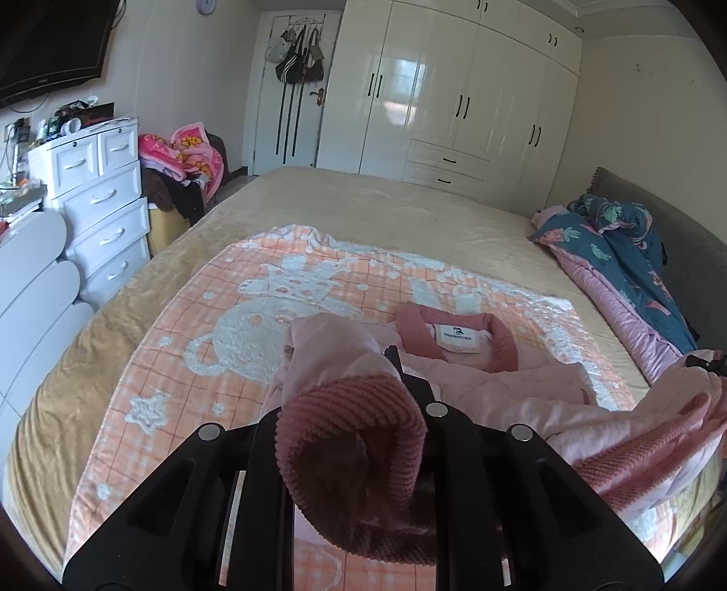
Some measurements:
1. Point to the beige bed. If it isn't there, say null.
386,200
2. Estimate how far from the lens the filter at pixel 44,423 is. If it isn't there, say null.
null
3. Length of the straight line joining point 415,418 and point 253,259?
about 59.3 centimeters
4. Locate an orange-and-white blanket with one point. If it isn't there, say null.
282,291
